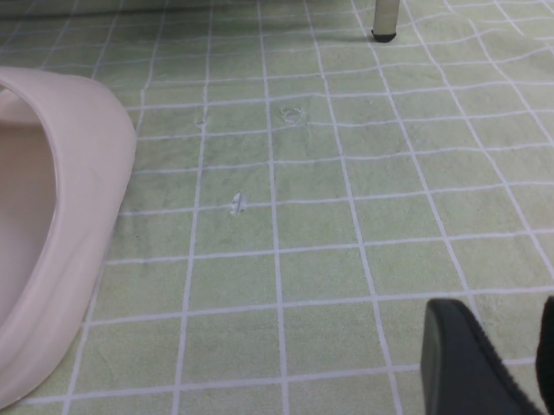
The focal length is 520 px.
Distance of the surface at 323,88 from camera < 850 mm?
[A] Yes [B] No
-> [A] Yes
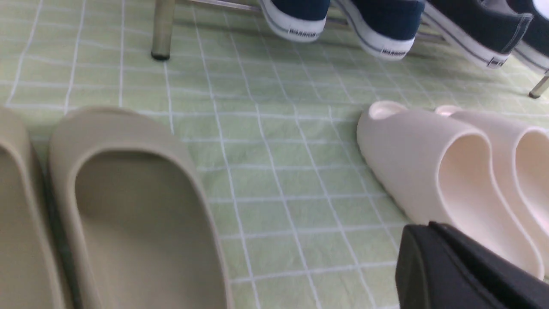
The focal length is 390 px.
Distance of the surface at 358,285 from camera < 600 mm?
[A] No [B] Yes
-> [B] Yes
